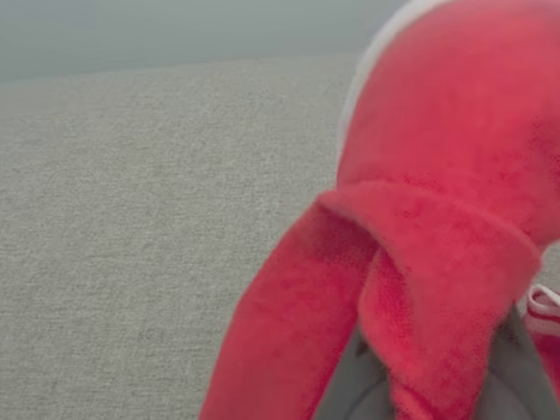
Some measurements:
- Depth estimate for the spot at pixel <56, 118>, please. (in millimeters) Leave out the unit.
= 439
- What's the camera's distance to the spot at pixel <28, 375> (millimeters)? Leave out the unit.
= 281
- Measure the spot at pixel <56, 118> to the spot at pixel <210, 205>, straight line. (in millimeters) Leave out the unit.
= 168
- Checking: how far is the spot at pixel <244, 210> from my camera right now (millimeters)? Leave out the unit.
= 316
